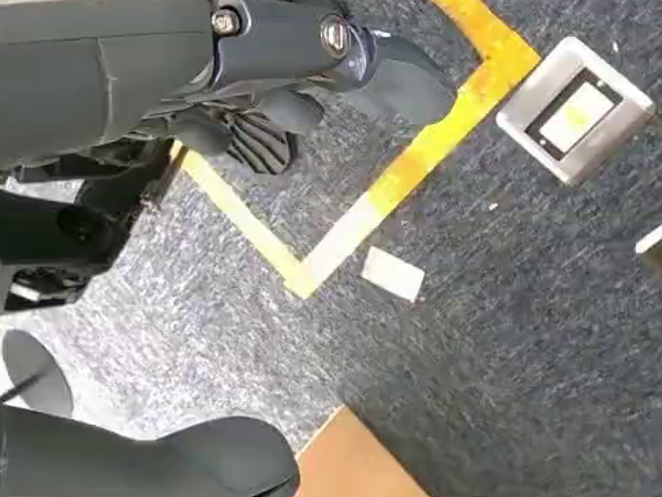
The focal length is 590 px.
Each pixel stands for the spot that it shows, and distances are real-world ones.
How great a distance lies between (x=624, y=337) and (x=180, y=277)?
28.06 inches

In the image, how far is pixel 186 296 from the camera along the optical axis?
42.06 inches

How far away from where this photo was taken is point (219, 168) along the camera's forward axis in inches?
36.02

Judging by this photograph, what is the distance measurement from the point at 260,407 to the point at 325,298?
30.8 cm

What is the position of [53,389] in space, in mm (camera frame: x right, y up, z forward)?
(-714, -363, 1447)

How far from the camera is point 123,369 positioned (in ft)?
4.172

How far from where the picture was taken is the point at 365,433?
3.115 feet

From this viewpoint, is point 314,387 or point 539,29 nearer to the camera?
point 539,29

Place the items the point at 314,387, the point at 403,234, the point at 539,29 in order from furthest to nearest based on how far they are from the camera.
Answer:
the point at 314,387 > the point at 403,234 > the point at 539,29

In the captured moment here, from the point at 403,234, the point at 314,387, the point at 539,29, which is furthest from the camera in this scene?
the point at 314,387

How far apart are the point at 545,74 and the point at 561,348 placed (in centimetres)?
33.1

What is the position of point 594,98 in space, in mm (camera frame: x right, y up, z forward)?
(269, 154, 621)

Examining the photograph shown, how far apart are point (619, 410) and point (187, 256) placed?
2.289 feet

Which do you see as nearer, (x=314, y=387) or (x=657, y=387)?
(x=657, y=387)

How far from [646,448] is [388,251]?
1.308ft

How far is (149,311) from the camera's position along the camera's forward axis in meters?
1.144

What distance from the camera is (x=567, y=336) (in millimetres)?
731

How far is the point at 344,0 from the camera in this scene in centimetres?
70.7

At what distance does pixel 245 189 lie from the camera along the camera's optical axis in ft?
2.962

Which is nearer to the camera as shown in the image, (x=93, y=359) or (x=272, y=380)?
(x=272, y=380)

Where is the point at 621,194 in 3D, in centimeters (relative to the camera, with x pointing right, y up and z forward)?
(30.7, 5.7, 64.2)

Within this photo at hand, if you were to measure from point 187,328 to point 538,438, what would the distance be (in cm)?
63.6

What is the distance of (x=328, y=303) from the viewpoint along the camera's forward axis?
0.903m
